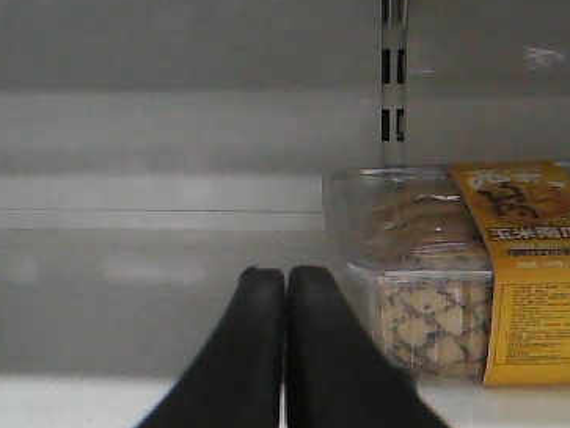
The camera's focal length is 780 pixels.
Seen from the camera, of pixel (492, 54) and pixel (390, 287) the further one is pixel (492, 54).
From the look of it, pixel (468, 246) is forty-four centimetres from the camera.
Going straight from pixel (142, 380) to pixel (390, 287) covers seventeen centimetres.
The depth of pixel (95, 14) is sixty-one centimetres.
